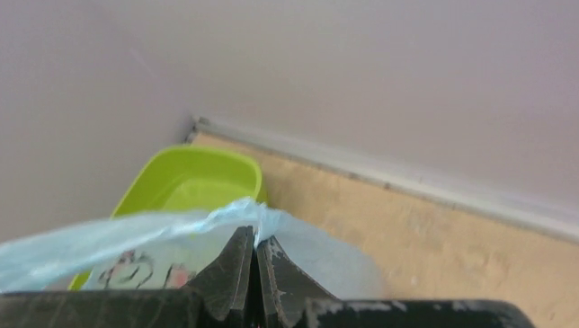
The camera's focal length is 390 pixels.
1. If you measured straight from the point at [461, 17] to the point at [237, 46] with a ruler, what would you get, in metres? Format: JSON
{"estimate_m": 0.300}
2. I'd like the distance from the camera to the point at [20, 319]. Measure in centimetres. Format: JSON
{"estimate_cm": 3.0}
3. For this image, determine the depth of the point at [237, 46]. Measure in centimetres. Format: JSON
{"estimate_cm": 53.2}
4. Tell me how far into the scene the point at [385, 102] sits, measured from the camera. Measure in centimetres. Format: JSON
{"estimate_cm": 47.1}
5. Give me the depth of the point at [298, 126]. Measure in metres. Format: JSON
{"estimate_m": 0.639}
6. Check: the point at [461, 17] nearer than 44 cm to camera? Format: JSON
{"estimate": true}
